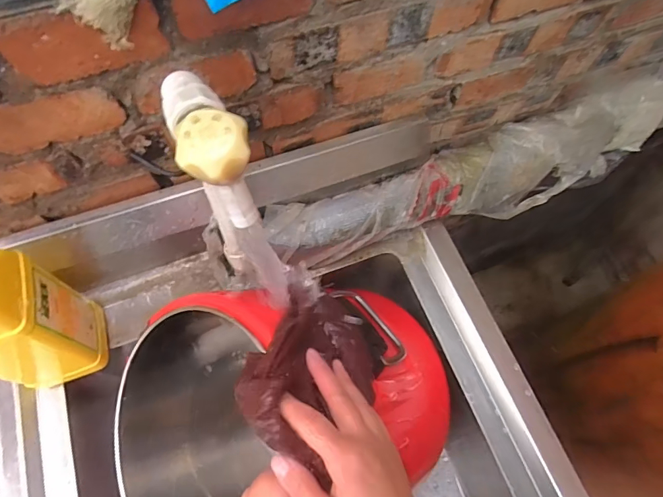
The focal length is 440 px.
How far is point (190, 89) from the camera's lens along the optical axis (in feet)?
1.088

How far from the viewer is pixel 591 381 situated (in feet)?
2.188

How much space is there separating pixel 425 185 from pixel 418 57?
0.162 meters

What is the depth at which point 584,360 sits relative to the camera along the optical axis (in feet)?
2.267

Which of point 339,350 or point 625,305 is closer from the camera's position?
point 339,350

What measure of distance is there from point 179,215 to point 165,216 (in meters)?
0.015

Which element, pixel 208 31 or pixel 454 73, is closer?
pixel 208 31

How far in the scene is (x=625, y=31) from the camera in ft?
1.899

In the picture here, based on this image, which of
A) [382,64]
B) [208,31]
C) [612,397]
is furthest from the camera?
[612,397]

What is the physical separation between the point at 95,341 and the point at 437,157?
492 mm

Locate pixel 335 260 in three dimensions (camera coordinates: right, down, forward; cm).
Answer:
(0.6, 1.6, 58.5)

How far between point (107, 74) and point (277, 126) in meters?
0.178

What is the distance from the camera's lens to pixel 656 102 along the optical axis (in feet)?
2.132

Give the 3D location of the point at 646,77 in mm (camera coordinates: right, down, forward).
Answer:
(461, -250, 627)

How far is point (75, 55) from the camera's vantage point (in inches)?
13.23

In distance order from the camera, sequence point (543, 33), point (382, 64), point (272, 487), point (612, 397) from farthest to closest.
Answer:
point (612, 397)
point (543, 33)
point (382, 64)
point (272, 487)

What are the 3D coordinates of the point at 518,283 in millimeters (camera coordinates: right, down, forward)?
(592, 112, 1369)

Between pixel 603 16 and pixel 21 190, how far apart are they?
68.9cm

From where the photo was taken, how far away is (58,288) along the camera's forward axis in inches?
18.58

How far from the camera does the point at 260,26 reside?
1.233 feet

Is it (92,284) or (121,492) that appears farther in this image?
(92,284)

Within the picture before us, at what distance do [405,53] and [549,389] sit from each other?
68.7 centimetres

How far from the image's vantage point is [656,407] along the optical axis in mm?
513
